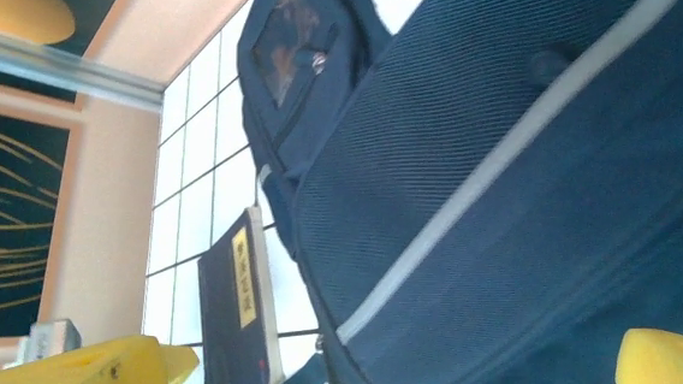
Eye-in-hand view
Query: If a hand at the photo's centre retreats from the bag near column 509, row 155, does it go left or right?
Result: left
Query: If a tool sits on the left side of the book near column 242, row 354 in the camera's view and pushes it sideways, will the book move away from the gripper?
Result: no
Query: Where should a robot be, right or left of the bag near column 509, row 155, to push it away from the side edge of the picture it's nearest?
Result: right
